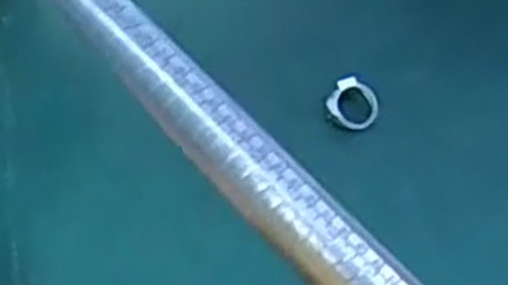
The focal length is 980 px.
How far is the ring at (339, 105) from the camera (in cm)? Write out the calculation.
Endpoints: (351, 75), (351, 133)
Real size ≈ 2.5 cm
Size in the image = 133 - 75 = 58 px
Distance = focal length · real size / size in the image = 980 · 2.5 / 58 = 42.2 cm
